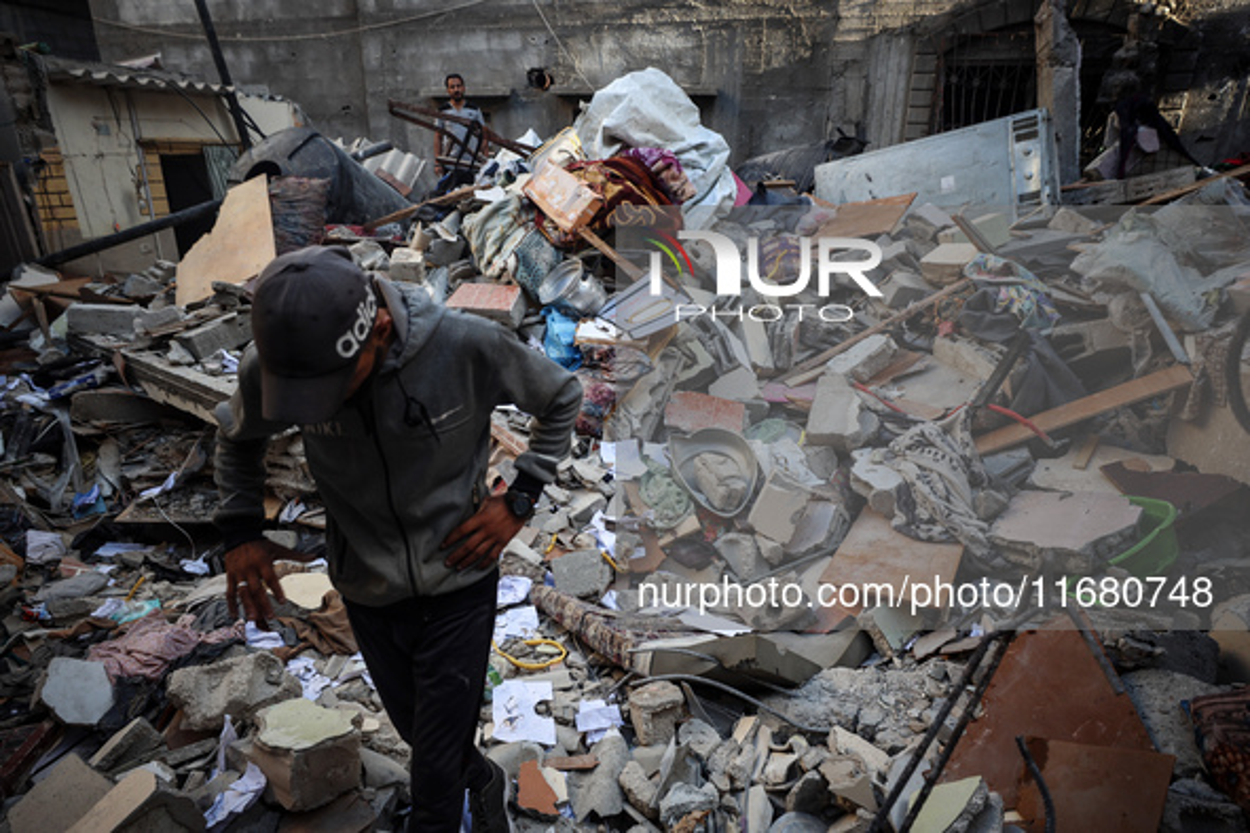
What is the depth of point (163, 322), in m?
5.40
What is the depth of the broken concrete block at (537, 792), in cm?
253.3
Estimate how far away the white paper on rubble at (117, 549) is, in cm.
438.1
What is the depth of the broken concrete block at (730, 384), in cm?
524.6
